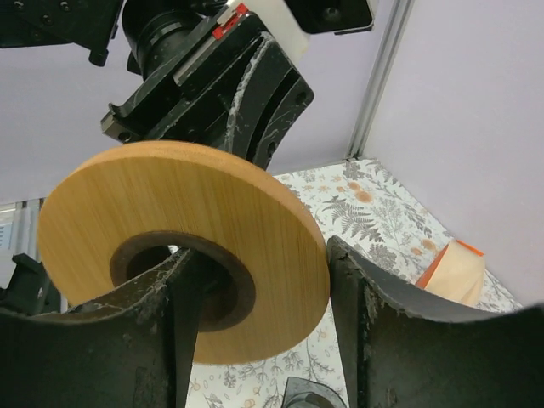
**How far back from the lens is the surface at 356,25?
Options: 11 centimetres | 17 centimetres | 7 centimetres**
17 centimetres

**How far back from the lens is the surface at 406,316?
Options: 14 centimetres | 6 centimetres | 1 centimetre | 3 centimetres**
6 centimetres

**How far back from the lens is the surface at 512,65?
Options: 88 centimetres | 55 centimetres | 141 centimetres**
55 centimetres

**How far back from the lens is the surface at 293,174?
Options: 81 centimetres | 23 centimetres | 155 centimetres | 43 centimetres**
81 centimetres

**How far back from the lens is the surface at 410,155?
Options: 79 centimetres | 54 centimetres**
79 centimetres

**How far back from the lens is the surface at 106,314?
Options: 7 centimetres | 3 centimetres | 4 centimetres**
7 centimetres

